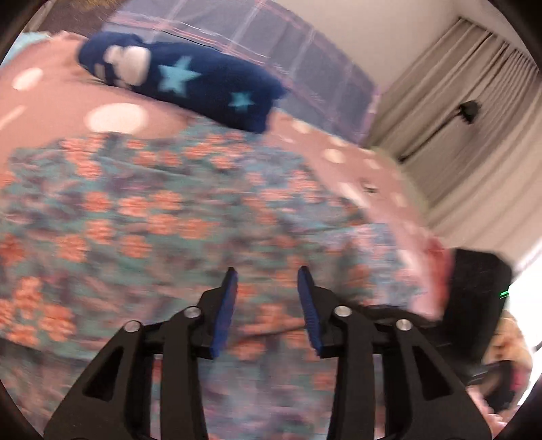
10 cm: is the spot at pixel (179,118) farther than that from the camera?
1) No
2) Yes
2)
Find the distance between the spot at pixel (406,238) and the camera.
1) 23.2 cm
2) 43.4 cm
2)
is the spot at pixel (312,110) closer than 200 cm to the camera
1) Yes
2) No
1)
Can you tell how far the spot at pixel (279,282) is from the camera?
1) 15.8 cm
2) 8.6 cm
1)
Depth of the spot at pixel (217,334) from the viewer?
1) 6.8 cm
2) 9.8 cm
1)
